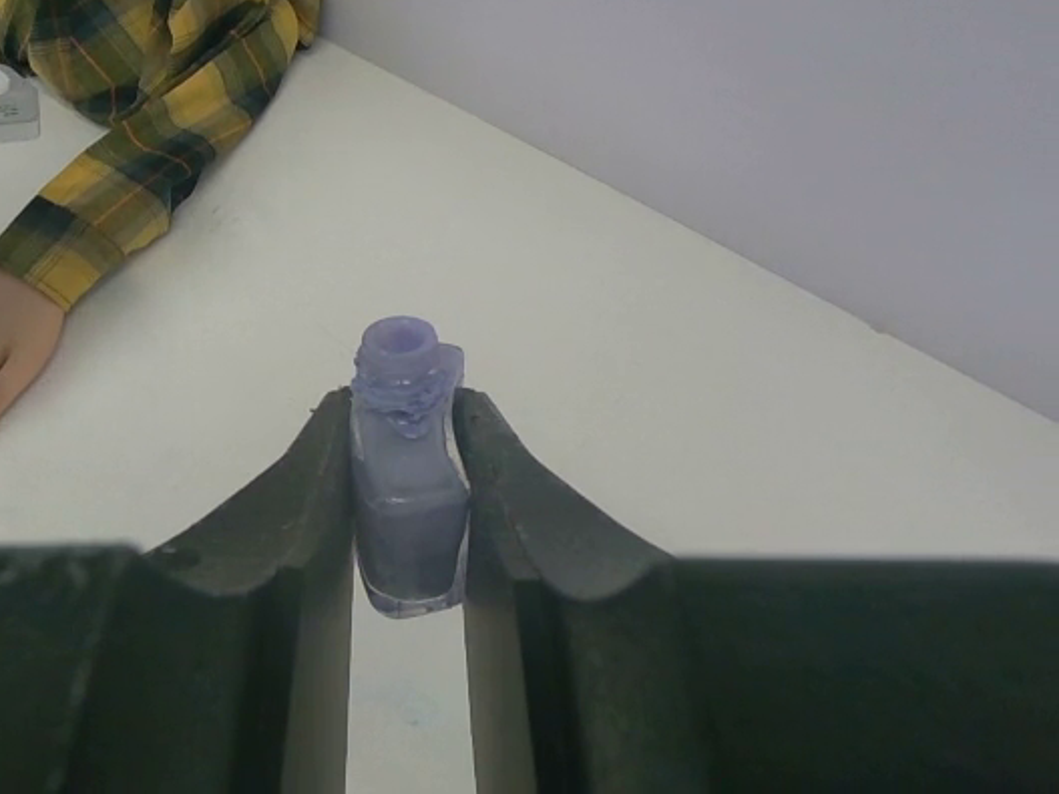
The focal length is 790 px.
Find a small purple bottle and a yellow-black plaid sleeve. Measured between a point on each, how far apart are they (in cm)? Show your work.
Small purple bottle: pixel (408, 473), depth ≈ 11.7 cm
Yellow-black plaid sleeve: pixel (163, 1), depth ≈ 64.4 cm
Difference across the image ≈ 35.5 cm
Depth difference = 64.4 − 11.7 = 52.7 cm
Distance = √(difference across the image² + depth difference²) = √(35.5² + 52.7²) = 63.5 cm
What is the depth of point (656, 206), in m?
0.605
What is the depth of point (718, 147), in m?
0.539
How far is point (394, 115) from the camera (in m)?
0.679
